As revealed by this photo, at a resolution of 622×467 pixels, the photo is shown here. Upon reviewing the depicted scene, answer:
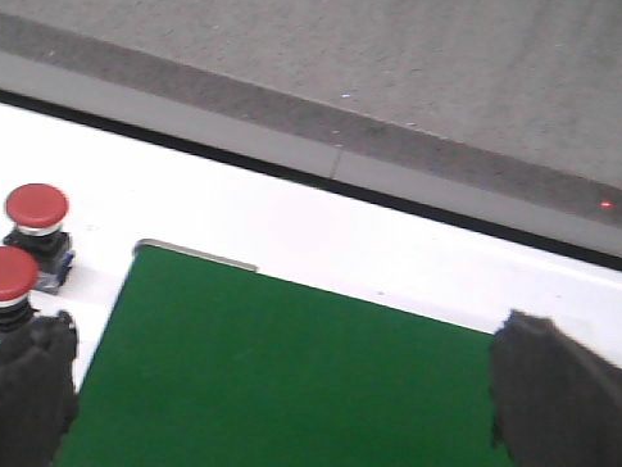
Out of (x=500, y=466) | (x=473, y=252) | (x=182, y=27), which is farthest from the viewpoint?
(x=473, y=252)

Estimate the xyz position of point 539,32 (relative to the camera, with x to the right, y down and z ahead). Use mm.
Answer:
(257, -227, 716)

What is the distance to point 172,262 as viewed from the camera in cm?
39.6

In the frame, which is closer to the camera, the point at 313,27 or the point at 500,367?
the point at 500,367

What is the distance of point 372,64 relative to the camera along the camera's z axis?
57.6 cm

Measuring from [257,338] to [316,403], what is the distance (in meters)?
0.05

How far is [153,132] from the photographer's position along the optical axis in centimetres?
57.4

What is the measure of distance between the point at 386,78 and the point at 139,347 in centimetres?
33.6

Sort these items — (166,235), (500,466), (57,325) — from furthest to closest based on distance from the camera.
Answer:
(166,235) → (500,466) → (57,325)

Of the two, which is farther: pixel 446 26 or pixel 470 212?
pixel 446 26

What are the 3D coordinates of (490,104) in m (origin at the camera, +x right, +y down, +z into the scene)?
(0.164, -0.118, 0.580)

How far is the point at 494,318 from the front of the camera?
0.53m

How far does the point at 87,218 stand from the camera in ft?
1.61

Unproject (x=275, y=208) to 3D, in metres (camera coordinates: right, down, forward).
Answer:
(-0.032, -0.022, 0.551)

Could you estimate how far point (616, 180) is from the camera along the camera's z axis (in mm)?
543

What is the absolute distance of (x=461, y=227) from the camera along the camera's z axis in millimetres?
600

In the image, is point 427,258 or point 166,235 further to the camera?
point 427,258

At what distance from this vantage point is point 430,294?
529 millimetres

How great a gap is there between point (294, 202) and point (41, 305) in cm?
23.1

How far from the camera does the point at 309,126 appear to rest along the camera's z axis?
0.54 m

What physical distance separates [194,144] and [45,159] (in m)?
0.13

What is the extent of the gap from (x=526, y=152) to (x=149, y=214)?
320 millimetres

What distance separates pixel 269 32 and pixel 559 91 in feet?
0.96
